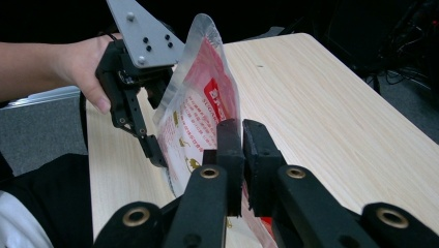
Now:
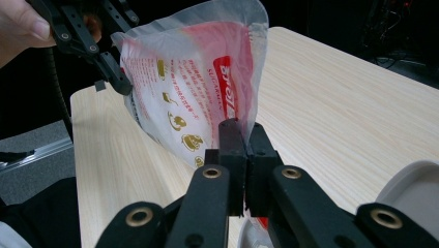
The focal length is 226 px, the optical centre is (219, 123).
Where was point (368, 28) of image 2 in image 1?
[389, 39]
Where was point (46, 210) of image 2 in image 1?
[54, 189]
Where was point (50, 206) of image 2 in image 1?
[58, 185]
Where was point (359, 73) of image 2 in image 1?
[375, 113]
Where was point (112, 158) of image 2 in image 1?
[126, 156]
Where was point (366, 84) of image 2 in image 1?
[378, 127]
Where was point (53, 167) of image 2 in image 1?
[47, 116]
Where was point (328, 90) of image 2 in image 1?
[343, 125]
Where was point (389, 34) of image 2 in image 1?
[407, 49]
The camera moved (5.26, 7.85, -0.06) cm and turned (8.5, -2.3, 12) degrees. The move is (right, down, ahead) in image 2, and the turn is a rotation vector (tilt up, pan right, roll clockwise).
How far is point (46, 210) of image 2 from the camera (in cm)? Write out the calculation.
In image 1: (54, 189)
Lens distortion: small
With the camera's turn undone = (54, 189) rotated by (-8.5, 2.3, -12) degrees = (78, 259)
Shift in y = 259 - 210 = 49 px
Pixels from centre = 259 - 123 = 136 px
Depth = (focal length · move down - pixels from centre · move ahead) / shift = (226 · 7.85 - 136 · (-0.06)) / 49 = (1774.1 - (-8.16)) / 49 = 1782.26 / 49 = 36.4 cm
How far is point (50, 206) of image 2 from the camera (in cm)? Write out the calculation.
In image 1: (58, 185)
Lens distortion: small
With the camera's turn undone = (58, 185) rotated by (-8.5, 2.3, -12) degrees = (82, 254)
Shift in y = 254 - 206 = 48 px
Pixels from centre = 254 - 123 = 131 px
Depth = (focal length · move down - pixels from centre · move ahead) / shift = (226 · 7.85 - 131 · (-0.06)) / 48 = (1774.1 - (-7.86)) / 48 = 1781.96 / 48 = 37.1 cm
